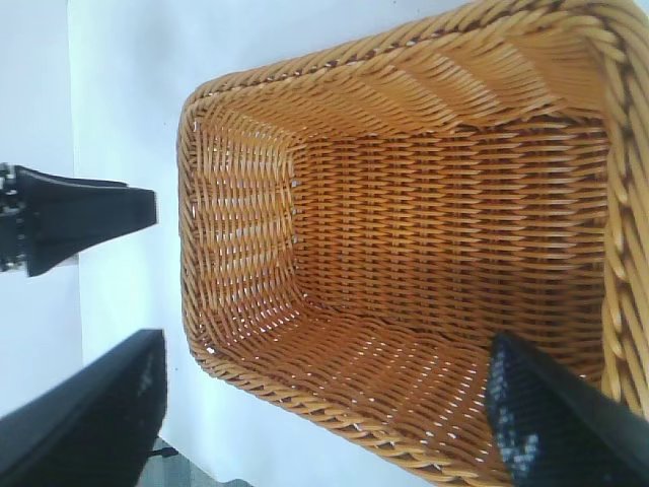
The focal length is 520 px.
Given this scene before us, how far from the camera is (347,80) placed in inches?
9.93

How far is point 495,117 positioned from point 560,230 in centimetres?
6.5

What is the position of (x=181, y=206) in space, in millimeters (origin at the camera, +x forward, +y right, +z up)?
(348, -98, 17)

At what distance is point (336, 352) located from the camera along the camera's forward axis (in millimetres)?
308

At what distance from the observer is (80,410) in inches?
3.26

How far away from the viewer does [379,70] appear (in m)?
0.235

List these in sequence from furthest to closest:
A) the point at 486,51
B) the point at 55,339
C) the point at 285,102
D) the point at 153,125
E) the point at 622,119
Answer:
the point at 55,339
the point at 153,125
the point at 285,102
the point at 486,51
the point at 622,119

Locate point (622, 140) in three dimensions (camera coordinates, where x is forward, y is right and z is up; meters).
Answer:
(0.156, 0.087, 0.027)

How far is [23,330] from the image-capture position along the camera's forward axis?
67.7cm

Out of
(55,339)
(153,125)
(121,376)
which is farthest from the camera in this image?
(55,339)

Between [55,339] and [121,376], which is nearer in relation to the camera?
[121,376]

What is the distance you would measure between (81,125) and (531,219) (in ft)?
1.897

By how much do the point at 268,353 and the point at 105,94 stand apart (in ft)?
1.386

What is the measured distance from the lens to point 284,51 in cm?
38.8

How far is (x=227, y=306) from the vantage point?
360 mm

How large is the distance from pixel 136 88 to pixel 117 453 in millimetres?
521

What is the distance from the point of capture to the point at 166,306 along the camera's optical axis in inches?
20.88

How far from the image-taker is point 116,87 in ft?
1.916

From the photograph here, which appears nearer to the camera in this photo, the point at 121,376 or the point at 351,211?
the point at 121,376

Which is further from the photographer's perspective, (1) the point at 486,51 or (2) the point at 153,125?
(2) the point at 153,125

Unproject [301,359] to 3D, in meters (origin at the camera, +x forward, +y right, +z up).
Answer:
(0.310, -0.016, -0.076)

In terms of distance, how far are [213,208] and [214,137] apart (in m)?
0.048

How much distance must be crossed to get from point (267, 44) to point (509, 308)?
0.873 ft
